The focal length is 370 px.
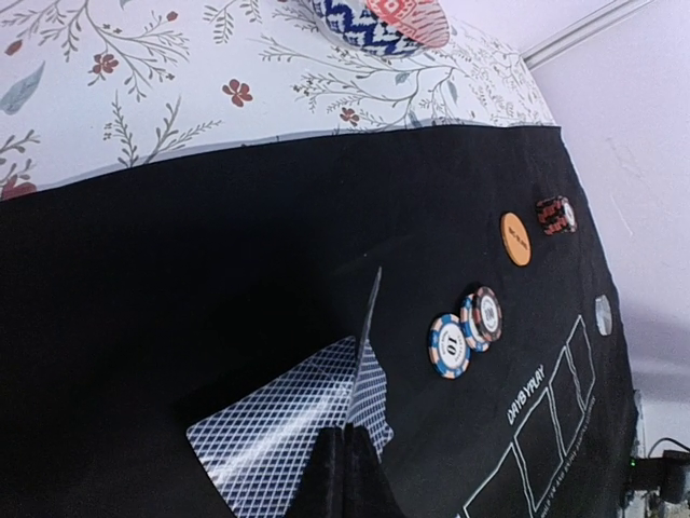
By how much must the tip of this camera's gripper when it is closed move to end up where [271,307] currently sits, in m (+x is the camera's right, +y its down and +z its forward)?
(-0.030, -0.030, 0.059)

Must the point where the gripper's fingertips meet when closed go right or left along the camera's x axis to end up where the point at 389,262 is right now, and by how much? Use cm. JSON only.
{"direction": "right", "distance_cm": 2.6}

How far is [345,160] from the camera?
0.201 metres

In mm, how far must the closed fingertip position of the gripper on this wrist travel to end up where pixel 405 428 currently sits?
101

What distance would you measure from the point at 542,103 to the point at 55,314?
0.692m

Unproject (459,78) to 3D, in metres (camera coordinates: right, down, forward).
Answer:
(0.122, -0.183, 0.339)

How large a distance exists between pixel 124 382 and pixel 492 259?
256 millimetres

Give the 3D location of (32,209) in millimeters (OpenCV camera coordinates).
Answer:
(-113, -16, 101)

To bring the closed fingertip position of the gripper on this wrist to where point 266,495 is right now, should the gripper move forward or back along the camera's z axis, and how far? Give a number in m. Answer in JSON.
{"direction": "forward", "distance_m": 0.027}

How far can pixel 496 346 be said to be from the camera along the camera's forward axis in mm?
248

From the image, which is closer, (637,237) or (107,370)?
(107,370)

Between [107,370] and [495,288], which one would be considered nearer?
[107,370]

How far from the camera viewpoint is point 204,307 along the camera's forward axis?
0.444 ft

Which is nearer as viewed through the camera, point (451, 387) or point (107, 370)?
point (107, 370)

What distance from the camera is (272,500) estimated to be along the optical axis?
122mm

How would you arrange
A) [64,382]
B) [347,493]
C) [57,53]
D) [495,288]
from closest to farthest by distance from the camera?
[347,493]
[64,382]
[57,53]
[495,288]

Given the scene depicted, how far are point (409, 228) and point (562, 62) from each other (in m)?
0.623

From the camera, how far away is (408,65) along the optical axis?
0.282m

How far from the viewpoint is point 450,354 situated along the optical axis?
0.211m

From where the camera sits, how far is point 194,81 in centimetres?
15.9

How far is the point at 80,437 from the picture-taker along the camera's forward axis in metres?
0.094

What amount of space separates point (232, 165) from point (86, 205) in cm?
6.7

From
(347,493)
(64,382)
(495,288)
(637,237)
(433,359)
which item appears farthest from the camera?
(637,237)

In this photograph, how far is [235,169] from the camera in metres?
0.158

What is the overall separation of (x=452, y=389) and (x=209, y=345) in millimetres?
149

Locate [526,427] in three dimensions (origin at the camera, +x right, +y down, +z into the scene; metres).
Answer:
(0.151, 0.142, 0.253)

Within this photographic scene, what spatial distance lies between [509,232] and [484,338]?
112 millimetres
